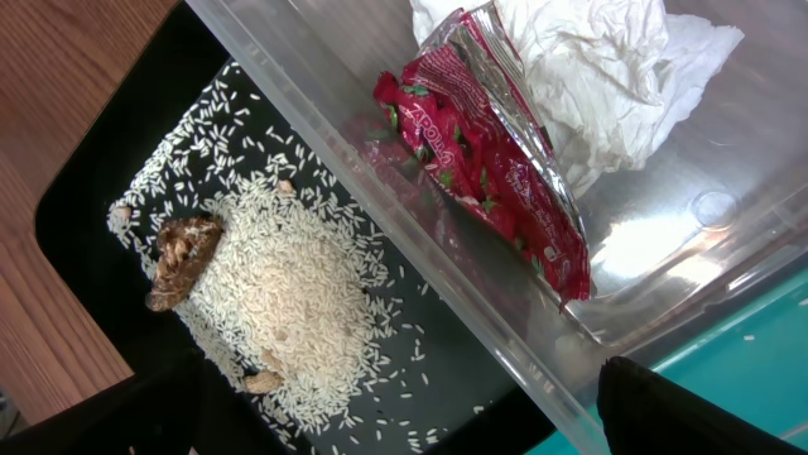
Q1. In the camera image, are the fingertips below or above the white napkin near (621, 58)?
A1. below

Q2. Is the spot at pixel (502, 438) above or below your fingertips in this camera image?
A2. below

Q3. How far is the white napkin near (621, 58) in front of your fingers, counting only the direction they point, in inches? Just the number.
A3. 4.0

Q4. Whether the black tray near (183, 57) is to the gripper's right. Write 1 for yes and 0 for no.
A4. 0

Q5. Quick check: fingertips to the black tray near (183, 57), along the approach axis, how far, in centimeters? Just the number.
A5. 17.1

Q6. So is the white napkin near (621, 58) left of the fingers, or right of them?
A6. right

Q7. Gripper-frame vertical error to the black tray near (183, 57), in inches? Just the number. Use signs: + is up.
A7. 2.3

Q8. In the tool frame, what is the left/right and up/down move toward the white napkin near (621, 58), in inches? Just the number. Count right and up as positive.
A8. [3.4, 2.4]

